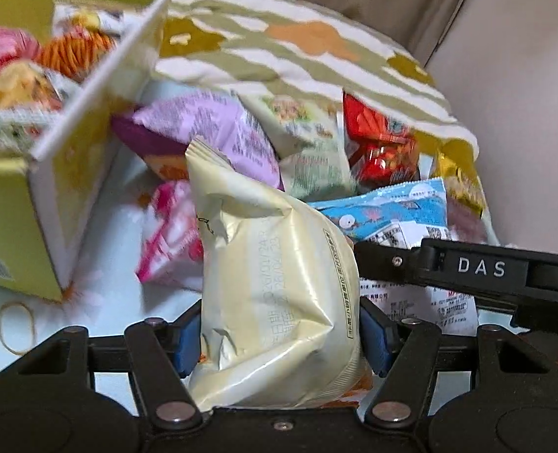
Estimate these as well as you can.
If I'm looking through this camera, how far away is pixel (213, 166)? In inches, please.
5.0
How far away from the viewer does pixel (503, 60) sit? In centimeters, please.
96.2
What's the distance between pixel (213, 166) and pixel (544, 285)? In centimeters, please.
13.5
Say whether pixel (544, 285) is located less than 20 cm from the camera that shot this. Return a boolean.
true
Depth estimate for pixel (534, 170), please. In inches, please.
32.7
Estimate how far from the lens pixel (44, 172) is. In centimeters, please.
12.9
